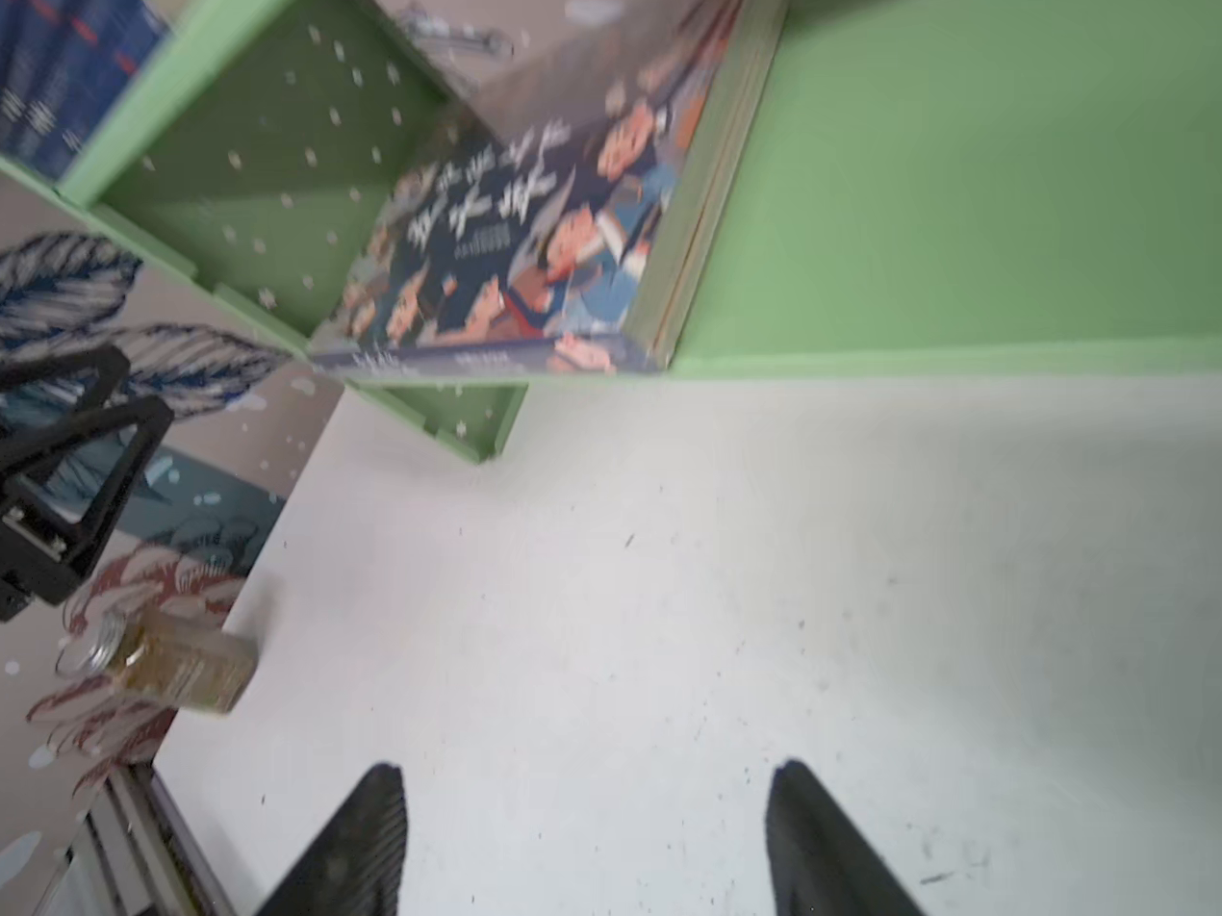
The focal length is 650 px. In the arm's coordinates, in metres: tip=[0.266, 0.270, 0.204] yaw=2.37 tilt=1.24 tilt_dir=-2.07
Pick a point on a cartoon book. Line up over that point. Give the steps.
Cartoon book: pixel (525, 255)
Where the gripper would land: (931, 890)
Offset right in the image ≈ -0.050 m
Offset up in the image ≈ 0.186 m
Image right, in the arm's axes = (cos(yaw), sin(yaw)) = (cos(2.37), sin(2.37)) = (-0.717, 0.697)
Image up, in the arm's axes = (-sin(yaw), cos(yaw)) = (-0.697, -0.717)
Move = offset right · image right + offset up · image up = -0.050 · (-0.717, 0.697) + 0.186 · (-0.697, -0.717) = (-0.094, -0.168) m
Goal = tip + move = (0.266, 0.270) + (-0.094, -0.168) = (0.172, 0.102) m
Distance to move = √((-0.094)² + (-0.168)²) = 0.193 m
Already lined up (within 0.02 m)? 0.193 ≥ 0.02, so no
